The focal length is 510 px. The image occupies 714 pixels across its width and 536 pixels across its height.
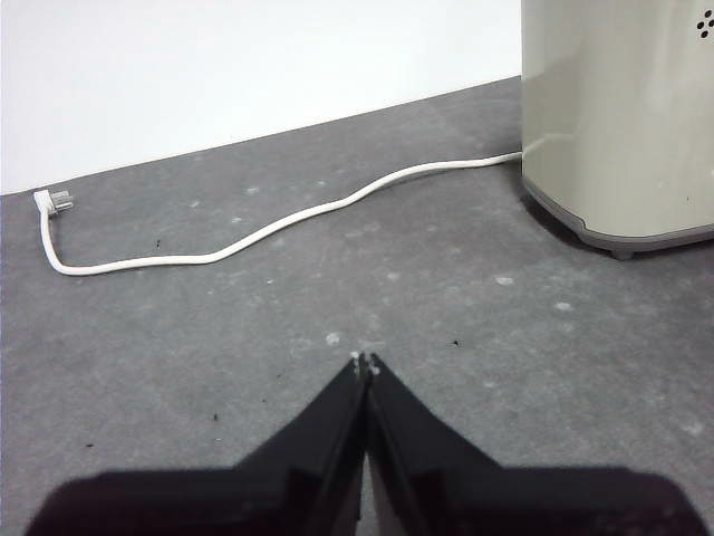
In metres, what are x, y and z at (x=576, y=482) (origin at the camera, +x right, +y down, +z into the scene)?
(0.023, 0.023, 0.055)

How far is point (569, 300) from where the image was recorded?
321 millimetres

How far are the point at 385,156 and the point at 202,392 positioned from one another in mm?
364

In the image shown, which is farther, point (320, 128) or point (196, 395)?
point (320, 128)

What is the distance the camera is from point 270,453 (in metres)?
0.083

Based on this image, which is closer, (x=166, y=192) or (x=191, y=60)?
(x=166, y=192)

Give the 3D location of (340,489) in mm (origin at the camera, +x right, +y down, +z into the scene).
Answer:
(-4, 40, 92)

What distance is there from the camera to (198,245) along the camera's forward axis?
476mm

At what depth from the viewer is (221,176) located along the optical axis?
61.8 centimetres

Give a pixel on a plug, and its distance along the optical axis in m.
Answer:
(54,202), 0.605 m

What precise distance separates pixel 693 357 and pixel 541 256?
0.122 metres

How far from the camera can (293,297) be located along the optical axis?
37.6cm

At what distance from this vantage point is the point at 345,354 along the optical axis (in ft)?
1.032

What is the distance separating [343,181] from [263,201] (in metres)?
0.087

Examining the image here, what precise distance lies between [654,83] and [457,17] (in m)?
0.516

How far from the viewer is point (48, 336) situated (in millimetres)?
389

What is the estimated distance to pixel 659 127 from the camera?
0.285 metres

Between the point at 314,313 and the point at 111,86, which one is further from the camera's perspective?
the point at 111,86
